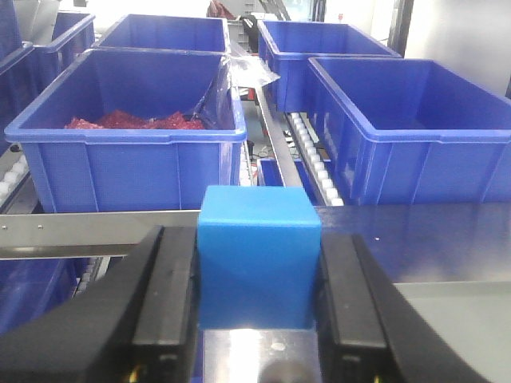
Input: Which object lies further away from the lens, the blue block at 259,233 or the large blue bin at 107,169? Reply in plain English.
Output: The large blue bin lies farther out.
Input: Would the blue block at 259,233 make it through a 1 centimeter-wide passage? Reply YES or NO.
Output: NO
